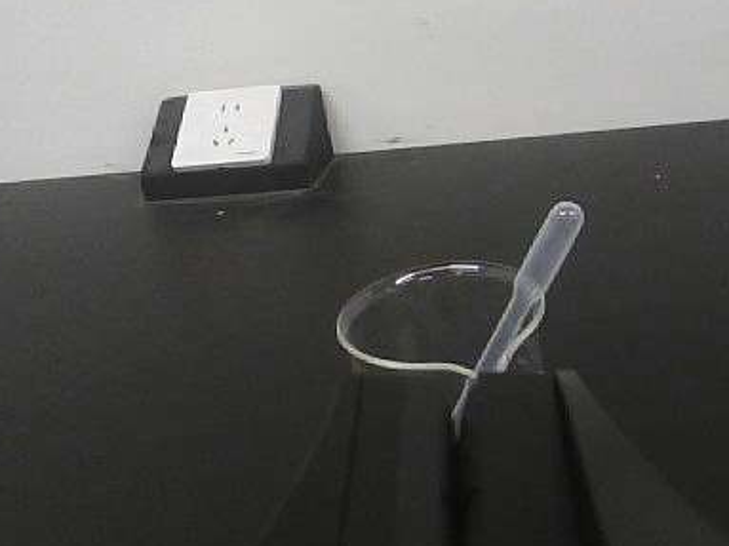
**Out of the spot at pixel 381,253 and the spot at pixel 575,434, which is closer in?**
the spot at pixel 575,434

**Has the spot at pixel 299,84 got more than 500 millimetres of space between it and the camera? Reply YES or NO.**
YES

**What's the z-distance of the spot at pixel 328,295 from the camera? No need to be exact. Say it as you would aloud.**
five hundred eighty-nine millimetres

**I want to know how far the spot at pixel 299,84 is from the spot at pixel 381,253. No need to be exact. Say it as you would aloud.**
two hundred sixty-four millimetres

